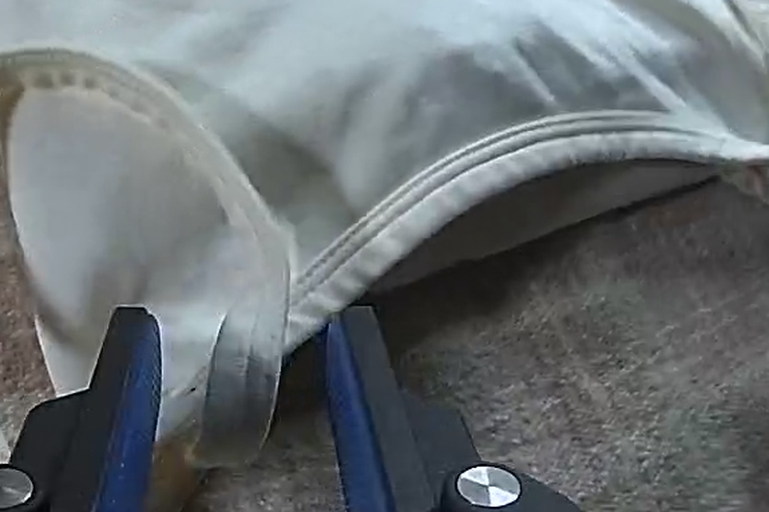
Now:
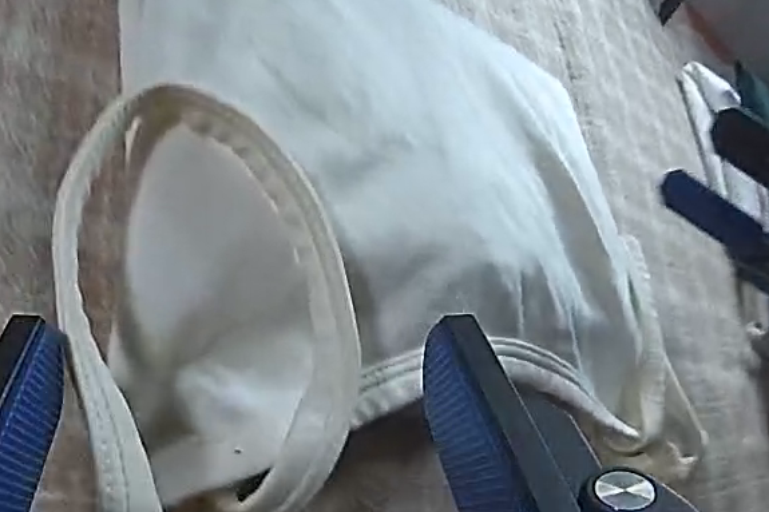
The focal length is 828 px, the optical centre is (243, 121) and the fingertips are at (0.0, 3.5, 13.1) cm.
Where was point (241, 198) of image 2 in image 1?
[109, 130]
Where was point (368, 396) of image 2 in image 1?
[349, 266]
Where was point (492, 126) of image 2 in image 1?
out of view
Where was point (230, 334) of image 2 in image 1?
[159, 268]
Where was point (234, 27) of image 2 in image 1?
out of view
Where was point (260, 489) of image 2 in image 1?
[199, 431]
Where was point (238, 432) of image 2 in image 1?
[194, 368]
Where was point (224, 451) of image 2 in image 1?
[179, 395]
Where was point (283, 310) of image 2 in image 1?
[204, 219]
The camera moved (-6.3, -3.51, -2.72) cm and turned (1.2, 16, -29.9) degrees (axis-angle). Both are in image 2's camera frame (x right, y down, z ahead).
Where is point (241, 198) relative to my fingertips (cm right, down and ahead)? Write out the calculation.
Same point in image 1: (109, 130)
Lens distortion: small
Corrected for the turn = (109, 130) rotated by (-1.2, -16, 29.9) degrees = (-125, 11)
Shift in x = -125 - 241 = -366 px
Pixels from centre = -125 - 243 = -368 px
Depth = (focal length · move right - pixels from centre · move ahead) / shift = (828 · (-6.3) - (-368) · (-2.72)) / (-366) = (-5216.4 - 1000.96) / (-366) = -6217.36 / (-366) = 17.0 cm
Right of the camera = (x - centre x) · depth / focal length = (241 - 243) · 17.0 / 828 = 0.0 cm
Down from the camera = (y - centre y) · depth / focal length = (198 - 121) · 17.0 / 828 = 1.6 cm
From the fingertips = (right, down, depth) - fingertips = (0.0, 1.6, 17.0) - (0.0, 3.5, 13.1) = (0.0, -1.9, 3.9) cm
Would closing now pinch that exact spot? no
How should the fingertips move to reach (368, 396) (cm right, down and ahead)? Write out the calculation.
Same point in image 1: (349, 266)
Lens distortion: small
Corrected for the turn = (349, 266) rotated by (-1.2, -16, 29.9) degrees = (33, 260)
Shift in x = 33 - 368 = -335 px
Pixels from centre = 33 - 243 = -210 px
Depth = (focal length · move right - pixels from centre · move ahead) / shift = (828 · (-6.3) - (-210) · (-2.72)) / (-335) = (-5216.4 - 571.2) / (-335) = -5787.6 / (-335) = 17.3 cm
Right of the camera ≈ 2.7 cm
Down from the camera ≈ 6.0 cm
From the fingertips = (right, down, depth) - fingertips = (2.7, 6.0, 17.3) - (0.0, 3.5, 13.1) = (2.7, 2.5, 4.2) cm
Would closing now pinch that exact spot? no
